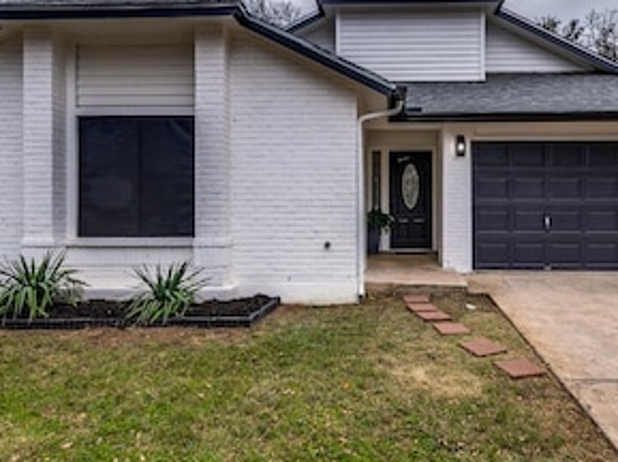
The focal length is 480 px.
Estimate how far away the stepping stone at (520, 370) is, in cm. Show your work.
Opposite edges: (499, 369), (543, 369)
True size: about 36.7 cm
Apparent size = 543 - 499 = 44 px
Depth = focal length * true size / apparent size = 480 * 36.7 / 44 = 400.4 cm
